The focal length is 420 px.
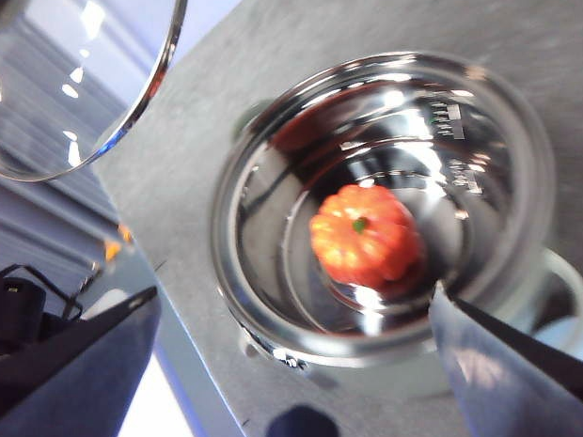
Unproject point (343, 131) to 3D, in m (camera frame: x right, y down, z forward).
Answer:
(0.046, -0.078, 0.375)

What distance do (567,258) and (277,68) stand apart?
44.0 centimetres

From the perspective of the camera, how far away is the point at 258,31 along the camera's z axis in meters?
0.675

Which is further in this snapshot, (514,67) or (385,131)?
(514,67)

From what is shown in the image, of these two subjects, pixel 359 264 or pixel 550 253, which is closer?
pixel 550 253

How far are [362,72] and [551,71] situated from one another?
214mm

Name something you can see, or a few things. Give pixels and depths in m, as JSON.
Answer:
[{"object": "orange pumpkin", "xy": [366, 236], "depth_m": 0.300}]

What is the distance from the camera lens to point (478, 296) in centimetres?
22.4

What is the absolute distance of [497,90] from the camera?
0.273 meters

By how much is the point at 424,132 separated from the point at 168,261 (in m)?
0.339

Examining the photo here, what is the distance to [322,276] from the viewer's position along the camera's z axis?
1.176 ft

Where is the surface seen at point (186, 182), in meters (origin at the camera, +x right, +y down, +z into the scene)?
(-0.143, -0.049, 0.581)

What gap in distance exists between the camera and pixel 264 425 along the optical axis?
0.361 m

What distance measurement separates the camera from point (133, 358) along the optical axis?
93 millimetres

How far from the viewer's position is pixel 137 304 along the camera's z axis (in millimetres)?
96

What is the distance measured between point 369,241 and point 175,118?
1.545 ft

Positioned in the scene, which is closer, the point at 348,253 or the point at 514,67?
the point at 348,253

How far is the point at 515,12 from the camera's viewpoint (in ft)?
1.519
